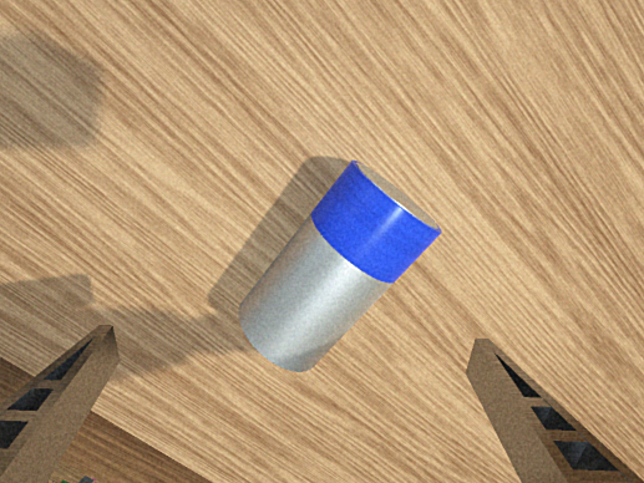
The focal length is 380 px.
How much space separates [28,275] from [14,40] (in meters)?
0.08

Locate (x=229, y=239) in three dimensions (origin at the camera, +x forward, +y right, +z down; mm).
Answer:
(134, -33, -1)

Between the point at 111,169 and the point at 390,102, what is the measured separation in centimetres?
9.2

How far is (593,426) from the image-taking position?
0.18 metres

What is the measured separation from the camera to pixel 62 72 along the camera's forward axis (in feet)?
0.35

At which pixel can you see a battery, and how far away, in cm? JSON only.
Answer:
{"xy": [334, 268], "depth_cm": 10.5}

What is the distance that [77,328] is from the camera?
0.480ft

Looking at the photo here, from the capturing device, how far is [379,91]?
0.12 meters

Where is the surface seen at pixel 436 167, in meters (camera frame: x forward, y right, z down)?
(0.127, 0.037, -0.024)

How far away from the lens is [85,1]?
0.10 m

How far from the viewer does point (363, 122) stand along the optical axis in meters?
0.12

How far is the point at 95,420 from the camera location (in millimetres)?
169

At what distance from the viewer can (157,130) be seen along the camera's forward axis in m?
0.12
